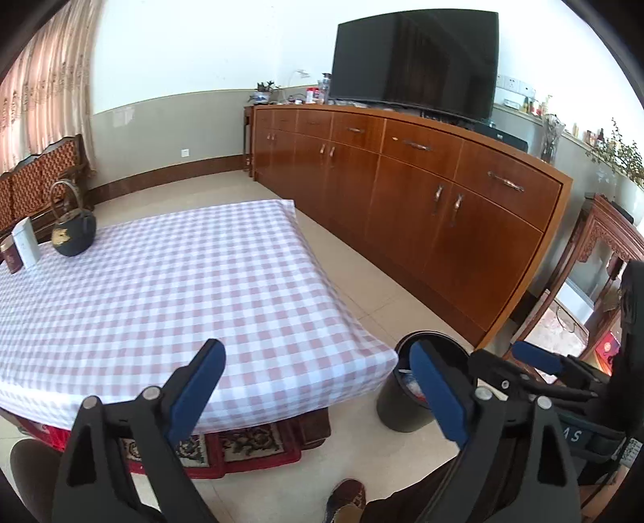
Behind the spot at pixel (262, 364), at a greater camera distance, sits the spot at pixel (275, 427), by 24.1 centimeters.
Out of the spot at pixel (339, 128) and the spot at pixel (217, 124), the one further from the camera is the spot at pixel (217, 124).
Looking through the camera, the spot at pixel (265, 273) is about 40.1 centimeters away.
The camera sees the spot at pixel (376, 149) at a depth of 100.0 centimeters.
